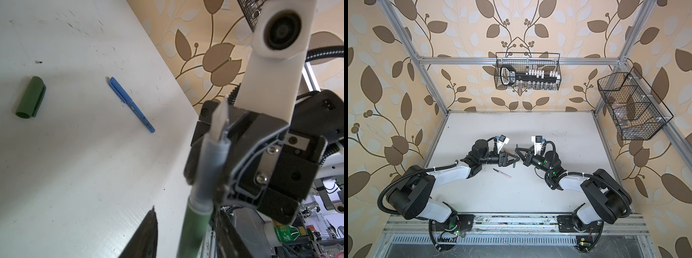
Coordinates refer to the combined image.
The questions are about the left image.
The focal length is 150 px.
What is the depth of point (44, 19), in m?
0.252
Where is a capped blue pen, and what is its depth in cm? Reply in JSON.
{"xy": [130, 104], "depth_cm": 32.8}
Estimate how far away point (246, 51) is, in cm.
57.1
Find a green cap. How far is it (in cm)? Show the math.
Position in the image: (30, 97)
Opposite edges: (23, 118), (40, 78)
Size in pixels = √((40 - 23)² + (118 - 78)²) = 43 px
Physical size ≈ 5.7 cm
Distance = focal length × physical size / size in pixels = 150 × 5.7 / 43 = 19.9 cm
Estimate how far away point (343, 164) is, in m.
0.302
